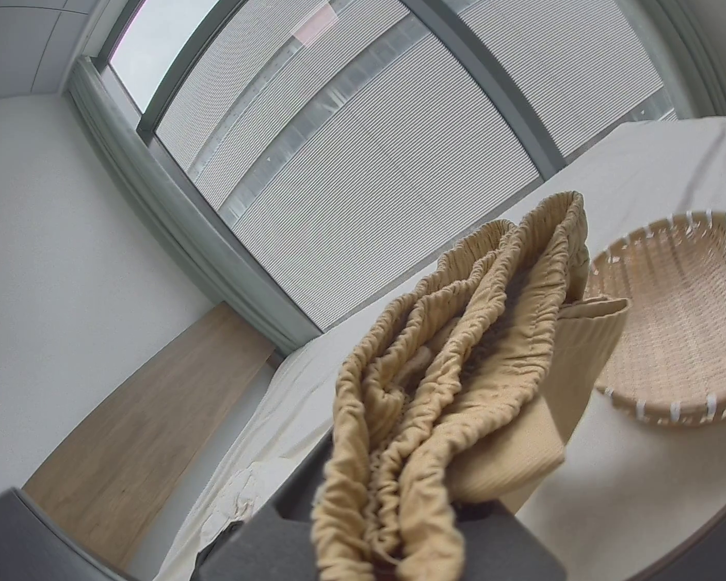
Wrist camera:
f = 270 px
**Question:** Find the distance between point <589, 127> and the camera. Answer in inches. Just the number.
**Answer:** 28.2

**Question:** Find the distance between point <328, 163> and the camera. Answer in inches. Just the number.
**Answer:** 43.5

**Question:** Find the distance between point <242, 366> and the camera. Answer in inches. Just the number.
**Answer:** 48.5

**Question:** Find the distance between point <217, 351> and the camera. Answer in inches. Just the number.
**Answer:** 46.7

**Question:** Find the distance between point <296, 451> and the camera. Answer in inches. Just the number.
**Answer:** 23.9

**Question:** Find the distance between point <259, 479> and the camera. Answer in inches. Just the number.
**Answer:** 20.3

